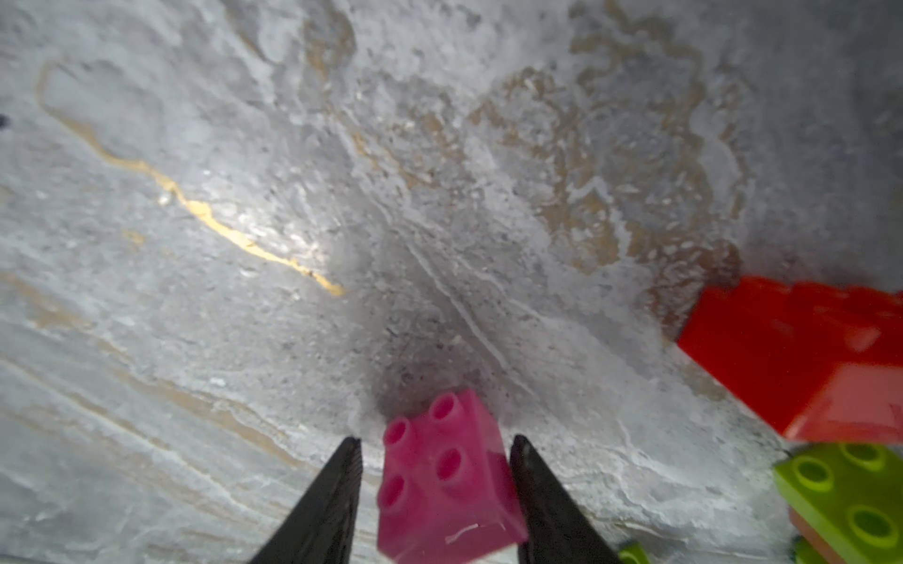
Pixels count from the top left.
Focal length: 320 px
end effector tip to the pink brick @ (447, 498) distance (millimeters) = 20
